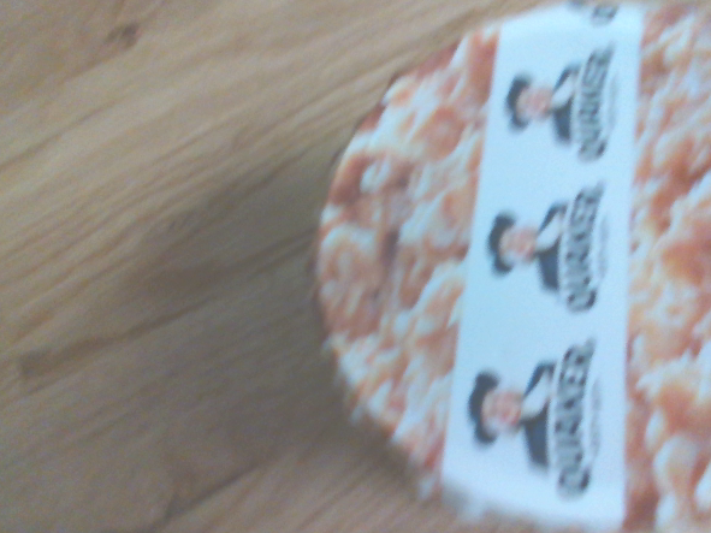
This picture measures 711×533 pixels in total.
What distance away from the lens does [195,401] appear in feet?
0.728

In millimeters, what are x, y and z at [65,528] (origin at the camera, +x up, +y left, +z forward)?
(-75, 82, 209)

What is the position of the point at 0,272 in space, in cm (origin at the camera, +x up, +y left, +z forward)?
(-0.2, 11.8, 24.5)

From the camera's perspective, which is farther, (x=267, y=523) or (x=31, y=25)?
(x=31, y=25)

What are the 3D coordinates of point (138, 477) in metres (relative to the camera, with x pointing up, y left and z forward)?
(-0.061, 0.063, 0.213)

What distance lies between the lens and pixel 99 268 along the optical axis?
9.57 inches

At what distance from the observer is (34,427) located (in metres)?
0.222

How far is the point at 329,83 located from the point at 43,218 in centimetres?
11.0

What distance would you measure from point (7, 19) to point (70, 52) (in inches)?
1.30

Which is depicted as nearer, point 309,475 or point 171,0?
point 309,475

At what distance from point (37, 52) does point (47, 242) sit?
0.081 meters

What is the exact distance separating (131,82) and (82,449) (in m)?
0.134

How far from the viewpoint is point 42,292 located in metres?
0.241

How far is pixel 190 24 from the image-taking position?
28.3cm

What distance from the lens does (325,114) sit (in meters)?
0.262

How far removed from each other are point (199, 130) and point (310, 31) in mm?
58

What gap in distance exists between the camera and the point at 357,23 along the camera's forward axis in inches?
10.92

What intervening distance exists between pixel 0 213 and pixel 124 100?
5.9 centimetres

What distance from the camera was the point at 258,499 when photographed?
208 mm

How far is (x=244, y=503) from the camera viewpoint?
0.208 m
